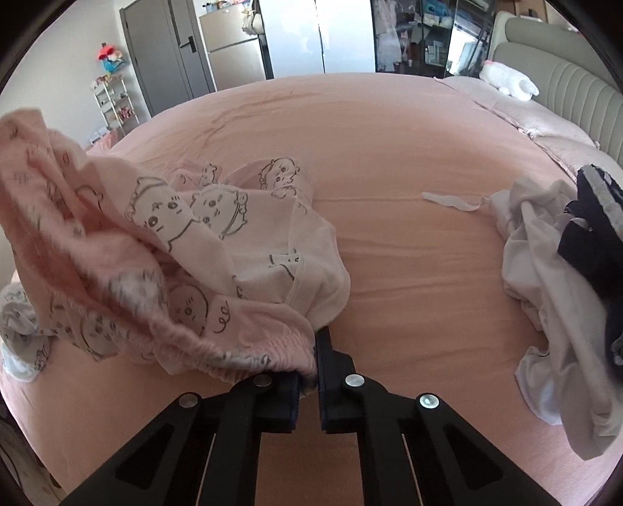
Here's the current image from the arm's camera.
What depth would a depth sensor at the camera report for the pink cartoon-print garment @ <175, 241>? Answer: Depth: 0.096 meters.
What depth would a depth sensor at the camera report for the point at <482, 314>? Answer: Depth: 0.145 meters.
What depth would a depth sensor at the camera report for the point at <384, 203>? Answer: Depth: 0.226 meters.
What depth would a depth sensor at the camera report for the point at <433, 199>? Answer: Depth: 0.223 meters.
